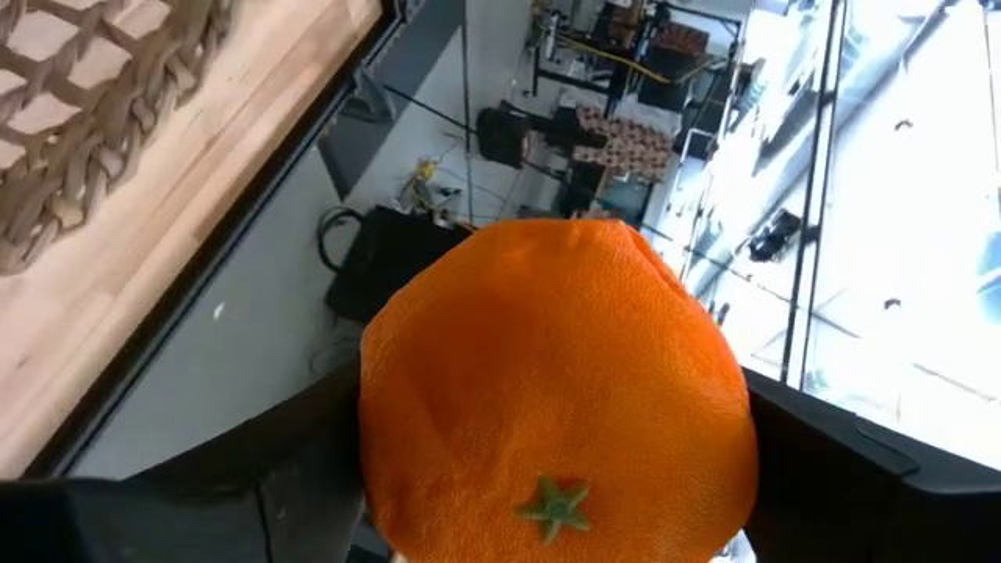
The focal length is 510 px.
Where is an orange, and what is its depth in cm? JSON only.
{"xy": [557, 390], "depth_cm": 7.8}
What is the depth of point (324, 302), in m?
2.372
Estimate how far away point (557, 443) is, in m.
0.078
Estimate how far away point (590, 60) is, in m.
4.367
